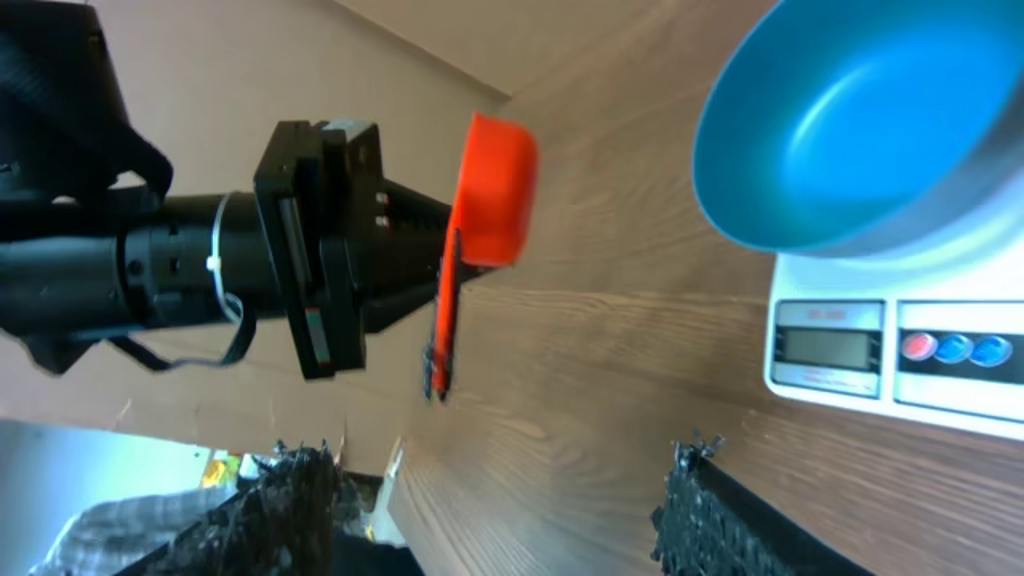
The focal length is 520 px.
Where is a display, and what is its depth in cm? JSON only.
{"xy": [837, 349], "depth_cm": 30.5}
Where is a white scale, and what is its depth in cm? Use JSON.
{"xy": [893, 343], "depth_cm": 27.9}
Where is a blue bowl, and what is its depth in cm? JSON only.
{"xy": [861, 101], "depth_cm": 31.0}
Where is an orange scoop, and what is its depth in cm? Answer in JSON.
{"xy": [488, 223], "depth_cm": 19.7}
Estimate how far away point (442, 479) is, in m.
0.76
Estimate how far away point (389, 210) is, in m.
0.24
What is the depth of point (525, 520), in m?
0.56
